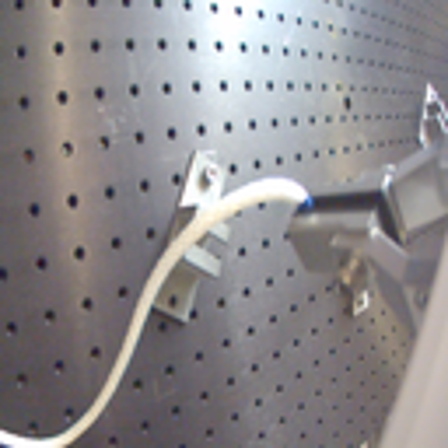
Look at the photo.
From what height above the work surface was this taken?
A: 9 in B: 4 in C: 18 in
A
